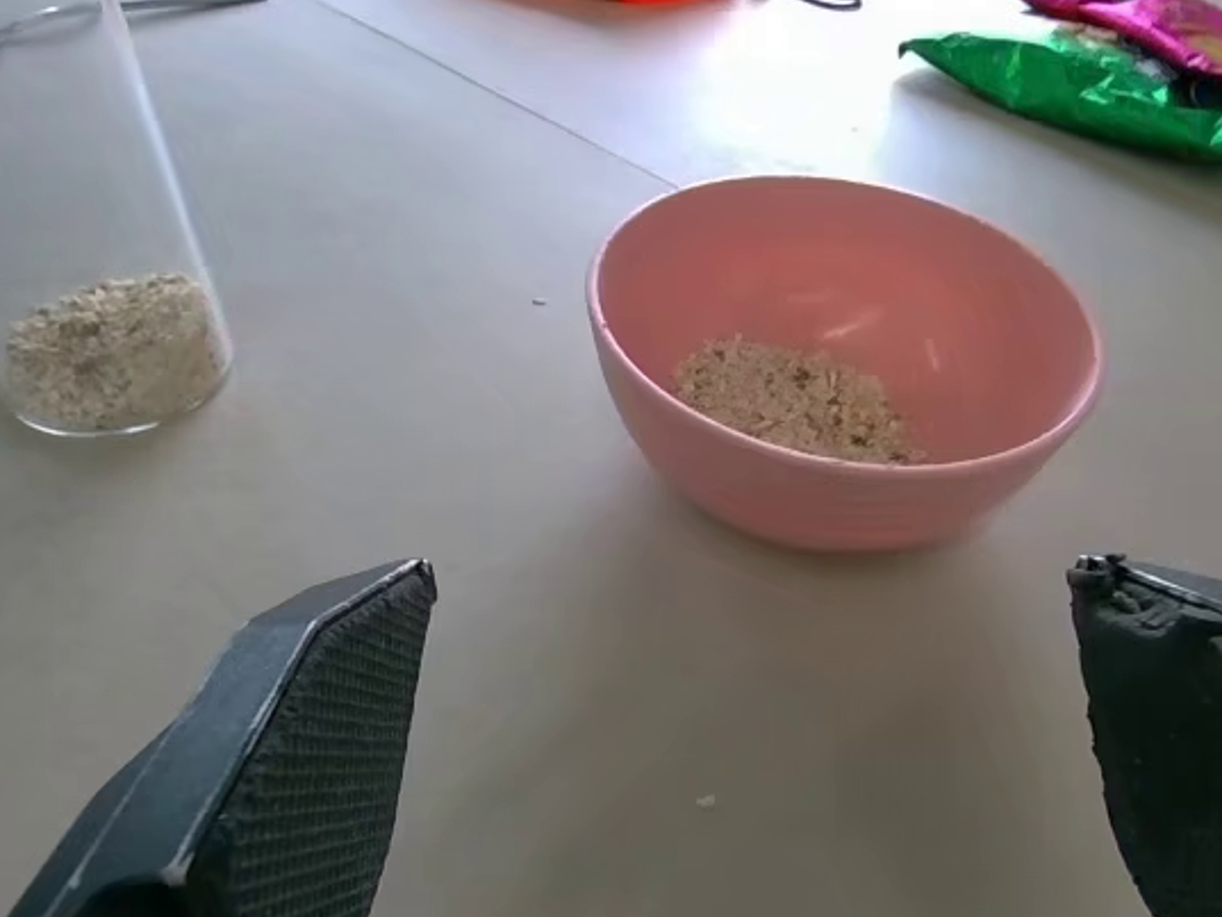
(1) distance camera the little oatmeal at (110,344)
I need it in centimeters.
Solution: 24.6
(2) Is the little oatmeal at (110,344)'s width under 2.5 cm? True or false?
Solution: false
